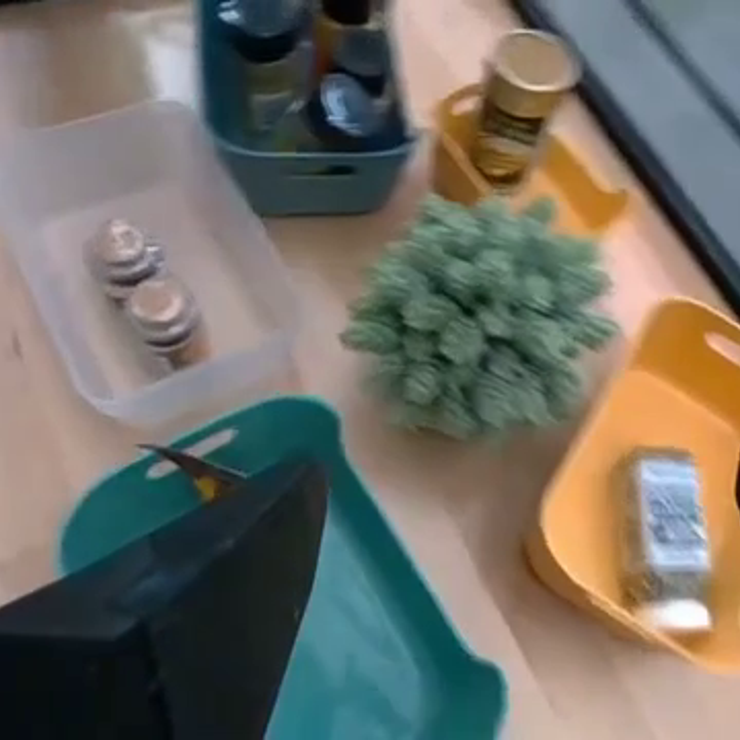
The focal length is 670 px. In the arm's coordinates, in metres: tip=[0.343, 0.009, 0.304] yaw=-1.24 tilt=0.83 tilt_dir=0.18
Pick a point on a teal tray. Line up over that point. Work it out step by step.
Teal tray: pixel (387, 679)
Going straight down, the gripper lands at: (397, 636)
Offset right in the image ≈ -0.005 m
Offset up in the image ≈ -0.023 m
Image right, in the arm's axes = (cos(yaw), sin(yaw)) = (cos(-1.24), sin(-1.24)) = (0.325, -0.946)
Image up, in the arm's axes = (-sin(yaw), cos(yaw)) = (0.946, 0.325)
Move = offset right * image right + offset up * image up = -0.005 * (0.325, -0.946) + (-0.023) * (0.946, 0.325) = (-0.023, -0.003) m
New position = tip + move = (0.343, 0.009) + (-0.023, -0.003) = (0.320, 0.006) m
Distance to move = sqrt((-0.023)^2 + (-0.003)^2) = 0.023 m
Lined up already (within 0.02 m)? 0.023 >= 0.02, so no
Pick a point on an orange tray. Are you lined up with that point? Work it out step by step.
Orange tray: pixel (708, 393)
Going straight down, the gripper lands at: (397, 636)
Offset right in the image ≈ 0.216 m
Offset up in the image ≈ 0.169 m
Image right, in the arm's axes = (cos(yaw), sin(yaw)) = (cos(-1.24), sin(-1.24)) = (0.325, -0.946)
Image up, in the arm's axes = (-sin(yaw), cos(yaw)) = (0.946, 0.325)
Move = offset right * image right + offset up * image up = 0.216 * (0.325, -0.946) + 0.169 * (0.946, 0.325) = (0.230, -0.149) m
New position = tip + move = (0.343, 0.009) + (0.230, -0.149) = (0.573, -0.140) m
Distance to move = sqrt(0.230^2 + (-0.149)^2) = 0.274 m
Lined up (within 0.02 m)? 0.274 >= 0.02, so no
